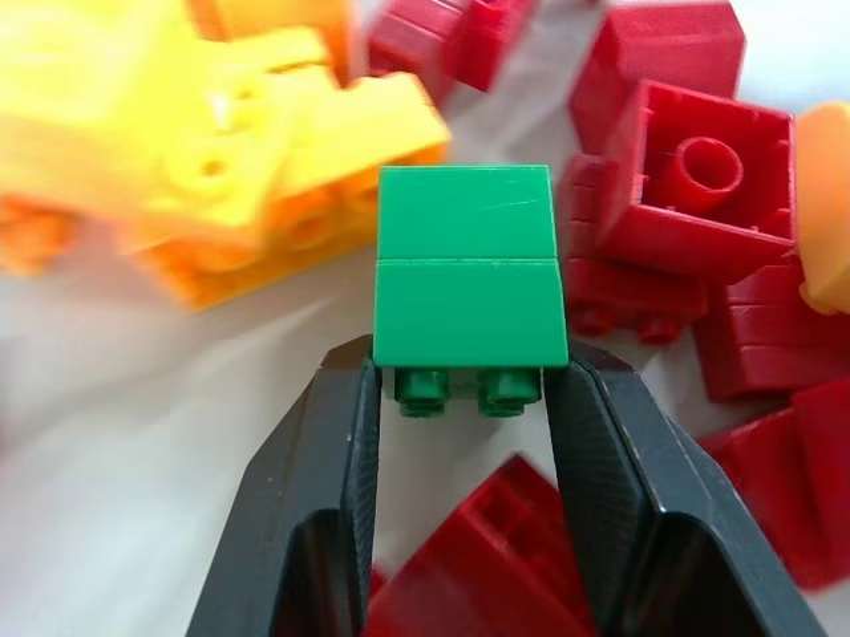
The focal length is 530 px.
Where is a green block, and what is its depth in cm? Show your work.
Position in the image: (441, 211)
Edges: (380, 212), (553, 212)
Size in the image = 553 - 380 = 173 px
Physical size ≈ 3.0 cm
Distance from the camera = focal length · physical size / size in the image = 530 · 3.0 / 173 = 9.2 cm
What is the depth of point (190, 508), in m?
0.103
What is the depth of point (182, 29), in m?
0.086
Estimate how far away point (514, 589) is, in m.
0.083
